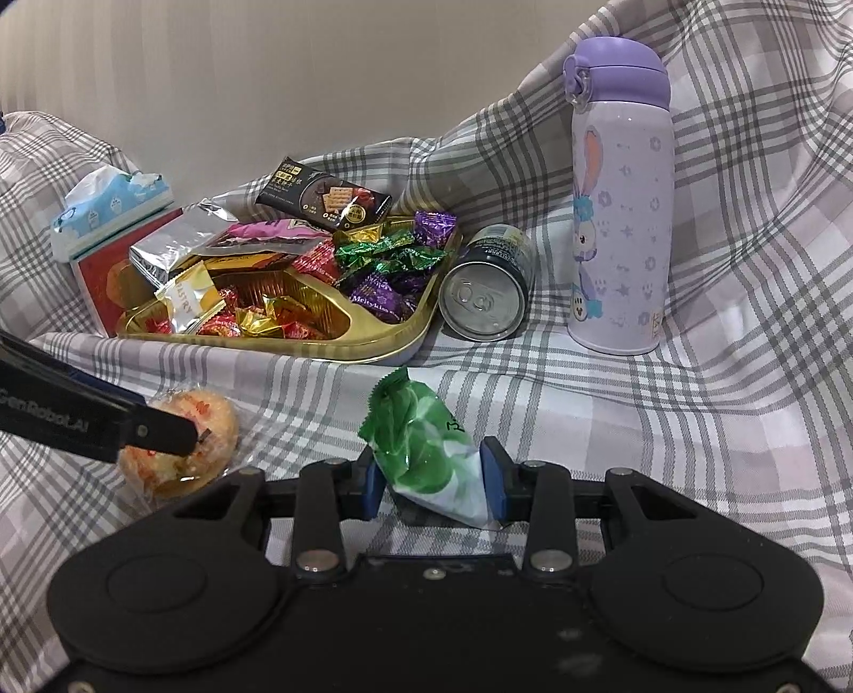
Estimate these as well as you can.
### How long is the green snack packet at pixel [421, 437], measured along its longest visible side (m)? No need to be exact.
0.06 m

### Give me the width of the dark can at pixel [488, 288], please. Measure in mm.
53 mm

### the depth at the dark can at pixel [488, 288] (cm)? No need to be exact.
24 cm

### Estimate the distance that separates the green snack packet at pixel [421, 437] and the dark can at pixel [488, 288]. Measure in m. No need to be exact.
0.14 m

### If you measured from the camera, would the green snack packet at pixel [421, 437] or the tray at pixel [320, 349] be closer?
The green snack packet

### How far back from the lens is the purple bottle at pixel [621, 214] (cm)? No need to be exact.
20 cm

